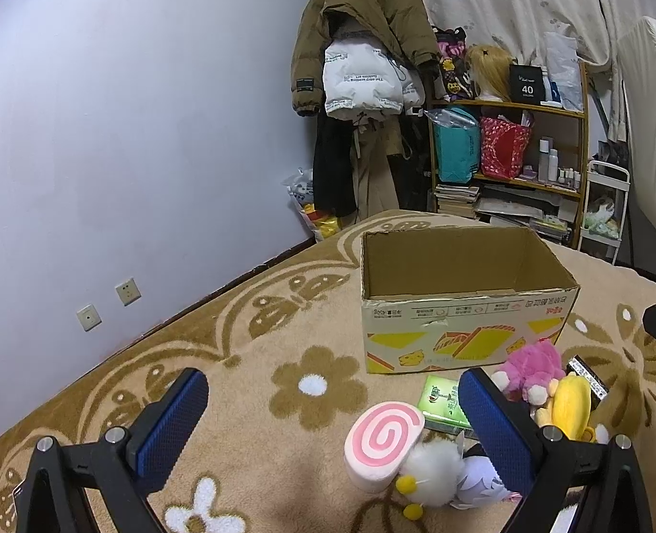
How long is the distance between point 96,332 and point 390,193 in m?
1.408

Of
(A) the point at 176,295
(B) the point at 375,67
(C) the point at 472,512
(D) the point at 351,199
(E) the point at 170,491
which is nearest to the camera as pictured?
(C) the point at 472,512

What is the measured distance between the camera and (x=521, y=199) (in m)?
1.064

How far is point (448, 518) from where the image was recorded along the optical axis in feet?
0.541

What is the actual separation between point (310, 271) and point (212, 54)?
3.570 feet

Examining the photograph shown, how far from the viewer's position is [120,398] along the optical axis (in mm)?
323

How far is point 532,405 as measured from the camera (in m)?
0.195

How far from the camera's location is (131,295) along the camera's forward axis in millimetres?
1004

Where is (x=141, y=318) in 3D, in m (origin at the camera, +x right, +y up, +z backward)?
(-0.782, -0.206, -1.053)

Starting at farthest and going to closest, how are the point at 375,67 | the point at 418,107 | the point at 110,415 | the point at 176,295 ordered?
the point at 176,295, the point at 418,107, the point at 375,67, the point at 110,415

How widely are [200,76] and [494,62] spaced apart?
46.60 inches

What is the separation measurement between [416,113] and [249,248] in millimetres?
954

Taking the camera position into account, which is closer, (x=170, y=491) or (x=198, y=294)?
(x=170, y=491)

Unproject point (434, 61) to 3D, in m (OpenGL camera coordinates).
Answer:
(0.370, 0.739, -0.820)

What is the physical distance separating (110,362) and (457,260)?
1.911ft

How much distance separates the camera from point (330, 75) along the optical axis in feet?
2.991

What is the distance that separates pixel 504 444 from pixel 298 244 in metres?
1.513

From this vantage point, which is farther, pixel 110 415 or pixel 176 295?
pixel 176 295

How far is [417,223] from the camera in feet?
2.281

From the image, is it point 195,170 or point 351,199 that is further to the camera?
point 351,199

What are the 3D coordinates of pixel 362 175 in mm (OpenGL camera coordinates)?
(155, 411, -1287)

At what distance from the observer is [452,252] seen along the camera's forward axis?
1.258 ft

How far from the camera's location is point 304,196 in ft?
4.388
